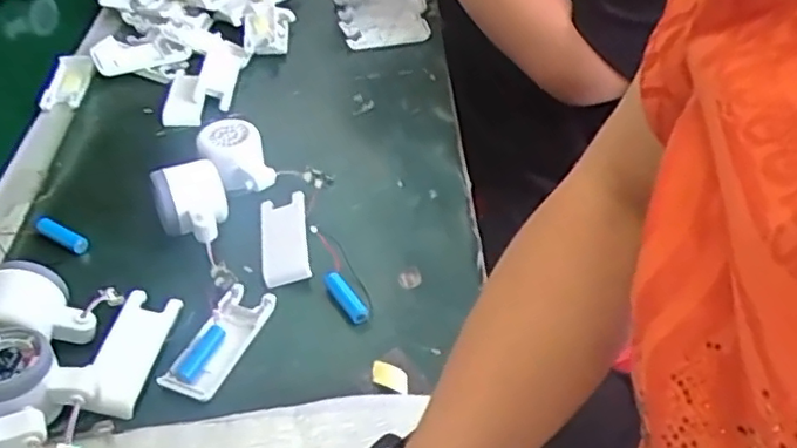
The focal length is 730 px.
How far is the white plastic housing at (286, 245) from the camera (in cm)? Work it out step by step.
Edge pixels: (269, 200), (278, 287)
Real size ≈ 7.5 cm
Size in pixels = √((278 − 269)² + (287 − 200)²) = 87 px
Depth = focal length × real size ÷ size in pixels = 730 × 7.5 ÷ 87 = 62.9 cm
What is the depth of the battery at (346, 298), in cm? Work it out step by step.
Edge pixels: (327, 274), (365, 322)
Real size ≈ 4.9 cm
Size in pixels = √((365 − 327)² + (322 − 274)²) = 61 px
Depth = focal length × real size ÷ size in pixels = 730 × 4.9 ÷ 61 = 58.6 cm
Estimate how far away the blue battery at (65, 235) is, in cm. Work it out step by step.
Edge pixels: (36, 221), (87, 250)
Real size ≈ 5.2 cm
Size in pixels = √((87 − 36)² + (250 − 221)²) = 59 px
Depth = focal length × real size ÷ size in pixels = 730 × 5.2 ÷ 59 = 64.3 cm
